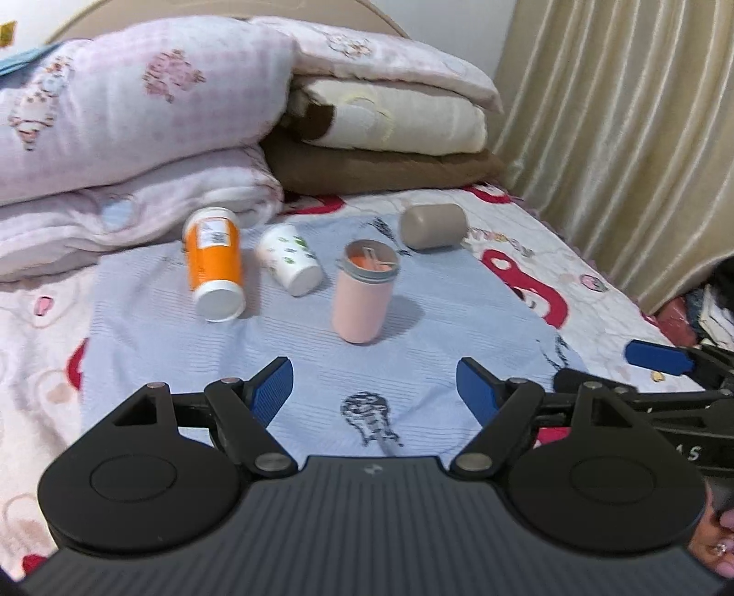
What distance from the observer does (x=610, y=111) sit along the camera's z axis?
0.818 meters

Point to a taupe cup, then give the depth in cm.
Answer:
[434,226], 56.0 cm

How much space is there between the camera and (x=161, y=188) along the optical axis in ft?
1.405

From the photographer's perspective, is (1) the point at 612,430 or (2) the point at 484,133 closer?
(1) the point at 612,430

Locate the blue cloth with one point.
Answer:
(299, 365)

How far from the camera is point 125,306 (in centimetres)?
36.7

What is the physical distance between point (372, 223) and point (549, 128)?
96.0 cm

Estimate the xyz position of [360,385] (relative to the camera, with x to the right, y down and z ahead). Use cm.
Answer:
(-0.9, 11.0, 36.4)

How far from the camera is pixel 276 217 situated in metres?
0.602

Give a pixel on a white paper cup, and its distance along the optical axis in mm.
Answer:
(290,265), 422 mm

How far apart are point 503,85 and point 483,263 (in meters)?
1.038

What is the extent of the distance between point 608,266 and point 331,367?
0.993 m

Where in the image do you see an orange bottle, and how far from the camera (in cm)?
(214, 262), 36.9 cm

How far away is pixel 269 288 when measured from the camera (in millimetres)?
451

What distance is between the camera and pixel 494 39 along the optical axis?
44.10 inches

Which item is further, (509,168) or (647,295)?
(509,168)

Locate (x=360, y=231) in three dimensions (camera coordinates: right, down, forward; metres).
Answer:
(-0.016, -0.094, 0.607)

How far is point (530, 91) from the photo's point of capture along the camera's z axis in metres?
1.102

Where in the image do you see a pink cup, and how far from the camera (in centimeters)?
(364,294), 35.0 centimeters

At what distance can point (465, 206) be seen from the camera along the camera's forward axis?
827 mm

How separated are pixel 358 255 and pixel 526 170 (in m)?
1.188

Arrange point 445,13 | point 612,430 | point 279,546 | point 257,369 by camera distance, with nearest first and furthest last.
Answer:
1. point 279,546
2. point 612,430
3. point 257,369
4. point 445,13
